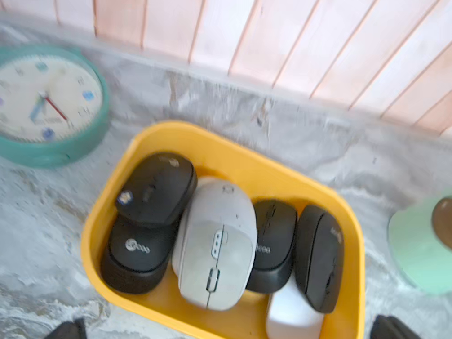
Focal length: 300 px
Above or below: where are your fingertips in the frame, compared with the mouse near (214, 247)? below
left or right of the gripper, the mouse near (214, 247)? left
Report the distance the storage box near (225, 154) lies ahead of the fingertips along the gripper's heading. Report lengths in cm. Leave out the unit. 21.3
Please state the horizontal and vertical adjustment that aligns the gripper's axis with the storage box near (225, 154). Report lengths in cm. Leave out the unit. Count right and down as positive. -0.3, 4.8
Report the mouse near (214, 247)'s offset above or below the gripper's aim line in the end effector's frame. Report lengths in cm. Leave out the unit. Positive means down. 8.5
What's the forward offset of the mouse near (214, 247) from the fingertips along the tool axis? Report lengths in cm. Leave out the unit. 12.8
